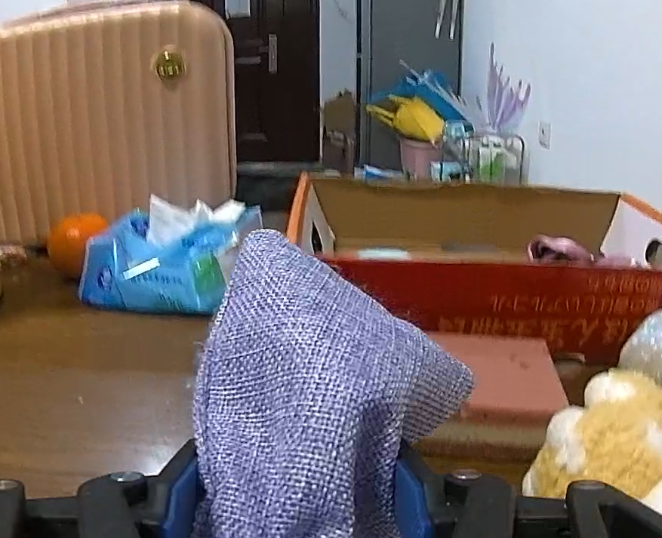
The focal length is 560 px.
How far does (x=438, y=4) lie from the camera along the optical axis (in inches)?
110.50

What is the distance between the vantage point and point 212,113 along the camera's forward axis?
1.621 feet

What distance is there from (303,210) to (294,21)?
4.497 m

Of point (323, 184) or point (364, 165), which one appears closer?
point (323, 184)

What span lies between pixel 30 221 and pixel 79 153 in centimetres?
8.9

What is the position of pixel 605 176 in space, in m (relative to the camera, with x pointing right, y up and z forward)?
(0.778, 0.273, 1.460)

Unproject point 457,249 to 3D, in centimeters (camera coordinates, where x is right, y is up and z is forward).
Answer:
(12.4, 2.0, 54.5)

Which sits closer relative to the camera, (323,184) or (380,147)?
(323,184)

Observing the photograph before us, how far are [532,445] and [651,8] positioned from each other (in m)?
1.337

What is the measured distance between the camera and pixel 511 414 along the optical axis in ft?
0.806

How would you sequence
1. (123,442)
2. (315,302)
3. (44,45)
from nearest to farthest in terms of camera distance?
(315,302) < (123,442) < (44,45)

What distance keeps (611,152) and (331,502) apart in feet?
5.111

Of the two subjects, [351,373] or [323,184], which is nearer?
[351,373]

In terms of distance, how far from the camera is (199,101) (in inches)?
19.03

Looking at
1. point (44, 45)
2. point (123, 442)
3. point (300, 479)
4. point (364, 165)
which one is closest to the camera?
point (300, 479)

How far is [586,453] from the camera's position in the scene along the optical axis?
18.3 centimetres

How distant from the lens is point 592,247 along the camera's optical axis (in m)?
0.544

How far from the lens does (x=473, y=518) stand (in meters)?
0.085

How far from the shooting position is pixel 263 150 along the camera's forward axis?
4819mm

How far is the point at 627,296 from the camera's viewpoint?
1.053ft

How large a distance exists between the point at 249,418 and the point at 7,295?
395mm

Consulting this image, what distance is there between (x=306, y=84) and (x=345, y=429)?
15.675 ft

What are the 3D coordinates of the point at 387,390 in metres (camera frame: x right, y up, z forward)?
(0.013, -0.028, 0.130)
